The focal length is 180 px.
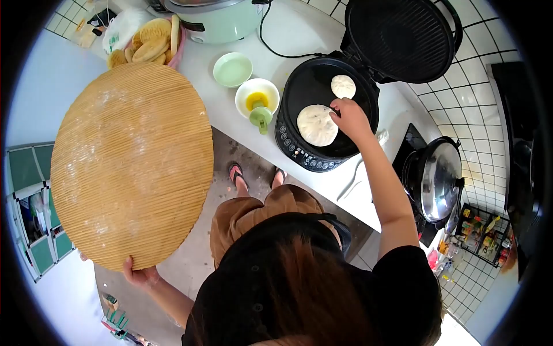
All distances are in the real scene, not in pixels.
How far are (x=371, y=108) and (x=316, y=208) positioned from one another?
39.0cm

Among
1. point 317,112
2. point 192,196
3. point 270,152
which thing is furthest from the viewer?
point 270,152

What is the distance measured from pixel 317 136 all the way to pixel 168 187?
1.368 feet

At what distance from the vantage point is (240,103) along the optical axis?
0.487 m

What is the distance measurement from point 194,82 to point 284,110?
1.049 feet

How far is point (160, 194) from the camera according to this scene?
289 millimetres

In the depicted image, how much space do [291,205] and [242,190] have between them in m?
0.784

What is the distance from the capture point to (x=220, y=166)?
1262 mm

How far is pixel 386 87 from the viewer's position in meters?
0.540

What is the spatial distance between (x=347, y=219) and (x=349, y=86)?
44.24 inches

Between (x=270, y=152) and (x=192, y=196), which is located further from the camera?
(x=270, y=152)

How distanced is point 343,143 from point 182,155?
45.2cm

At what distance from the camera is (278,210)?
0.426 m

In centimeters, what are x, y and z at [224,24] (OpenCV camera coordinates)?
(-17.7, -52.4, 45.6)

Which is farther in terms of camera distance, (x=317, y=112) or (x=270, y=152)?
(x=270, y=152)

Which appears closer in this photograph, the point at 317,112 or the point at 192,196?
the point at 192,196

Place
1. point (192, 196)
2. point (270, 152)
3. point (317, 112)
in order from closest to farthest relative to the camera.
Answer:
point (192, 196) < point (317, 112) < point (270, 152)

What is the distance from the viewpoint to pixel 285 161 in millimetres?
587

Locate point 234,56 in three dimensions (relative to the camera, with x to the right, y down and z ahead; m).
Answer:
(-0.115, -0.337, 0.434)

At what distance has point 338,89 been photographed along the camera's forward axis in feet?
1.624

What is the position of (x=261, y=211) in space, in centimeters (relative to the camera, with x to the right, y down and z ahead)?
(-3.1, 10.1, 43.5)

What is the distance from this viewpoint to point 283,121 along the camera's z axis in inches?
19.45

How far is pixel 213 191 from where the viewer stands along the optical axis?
4.125 ft
